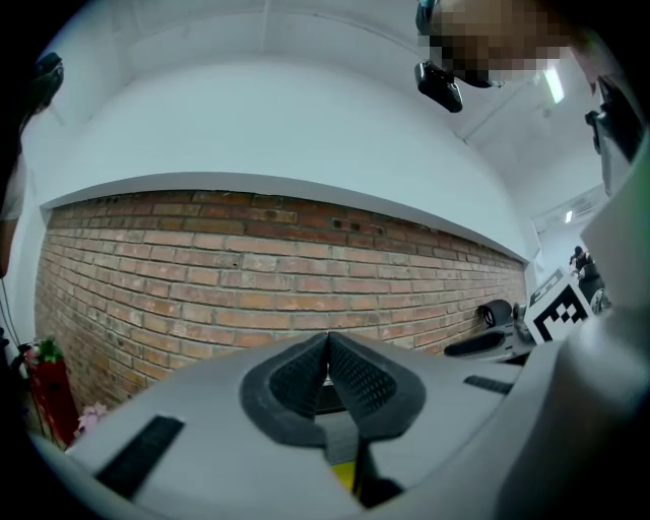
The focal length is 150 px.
What's the depth of the point at column 382, row 320 in this frame?
51.6 cm
Which of these two is further from the camera: the point at column 353, row 362, the point at column 336, row 231?
the point at column 336, row 231
Can you see whether the point at column 363, row 239 or the point at column 204, row 328 is farther from the camera?
the point at column 363, row 239
Tell me how far into the scene the point at column 420, row 282 sits, measured from the camera.
60.4 cm
